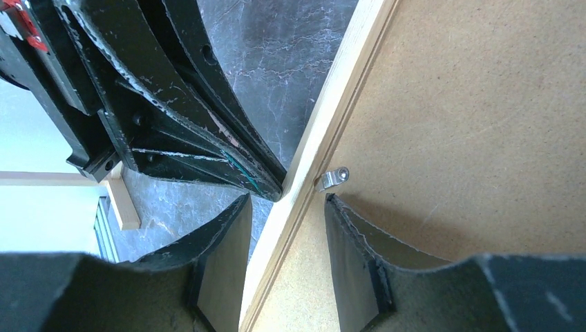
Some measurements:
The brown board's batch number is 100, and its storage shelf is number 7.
<question>Estimate how far from the lens the hardboard at (470, 104) is. Answer in centimetres. No need to be exact. Just the number.</question>
<answer>11</answer>
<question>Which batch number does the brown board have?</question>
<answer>Batch number 100.</answer>
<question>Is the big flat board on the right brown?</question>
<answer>Yes, it's brown.</answer>
<question>Which one is closer to the lens, pixel (251, 135) or pixel (275, 147), in this image?</question>
<answer>pixel (251, 135)</answer>
<question>Give me the depth of the small metal clip at (335, 178). Answer in centimetres. No need to be exact. Just the number.</question>
<answer>15</answer>
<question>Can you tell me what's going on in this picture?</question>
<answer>Two dark gripper fingers are positioned around the pale wooden edge of a brown board with a small metal piece on it, while a black mechanical tool-like object touches the edge from the upper left.</answer>
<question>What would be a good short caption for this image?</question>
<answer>A black tool and gripper fingers meet at the wooden edge of a brown board.</answer>
<question>Depth estimate for pixel (42, 126), please. Answer in centimetres. No need to be exact. Just the number.</question>
<answer>52</answer>
